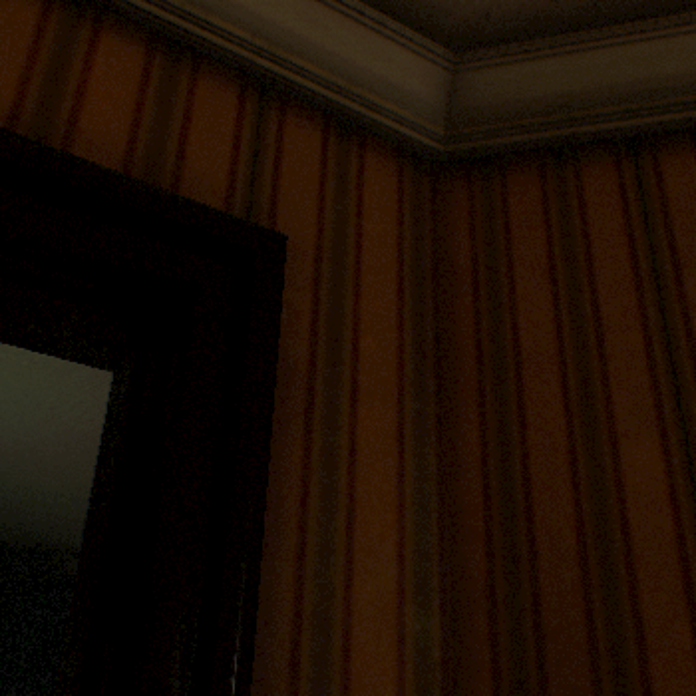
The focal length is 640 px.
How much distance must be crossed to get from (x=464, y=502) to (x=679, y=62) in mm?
1116

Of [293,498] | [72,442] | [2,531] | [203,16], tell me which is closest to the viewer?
[293,498]

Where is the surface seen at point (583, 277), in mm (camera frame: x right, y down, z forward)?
(488, -133, 1492)

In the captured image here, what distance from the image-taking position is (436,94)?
5.60 ft

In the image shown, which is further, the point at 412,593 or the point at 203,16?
the point at 203,16

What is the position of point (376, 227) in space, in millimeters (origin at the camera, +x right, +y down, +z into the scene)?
(52, -253, 1501)

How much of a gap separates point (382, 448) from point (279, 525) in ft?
0.93

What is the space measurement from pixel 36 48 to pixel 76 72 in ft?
0.26

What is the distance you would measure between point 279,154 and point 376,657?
1.03 m

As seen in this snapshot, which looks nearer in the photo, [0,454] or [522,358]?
[522,358]

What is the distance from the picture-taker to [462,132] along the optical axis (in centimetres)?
170

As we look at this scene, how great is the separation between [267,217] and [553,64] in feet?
2.66

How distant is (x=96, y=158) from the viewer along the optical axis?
1.18m

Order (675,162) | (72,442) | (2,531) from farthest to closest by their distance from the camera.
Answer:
(2,531) → (72,442) → (675,162)

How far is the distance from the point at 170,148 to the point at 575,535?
1064mm

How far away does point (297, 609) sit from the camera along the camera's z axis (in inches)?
39.1

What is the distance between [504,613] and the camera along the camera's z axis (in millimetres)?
1142

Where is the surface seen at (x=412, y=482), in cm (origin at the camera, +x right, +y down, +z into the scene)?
(12, 27, 124)

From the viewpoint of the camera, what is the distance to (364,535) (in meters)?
1.13

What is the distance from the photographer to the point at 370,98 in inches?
63.4

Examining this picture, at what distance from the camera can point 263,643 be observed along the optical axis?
935 mm

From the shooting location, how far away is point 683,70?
1663mm

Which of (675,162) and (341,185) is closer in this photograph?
(341,185)
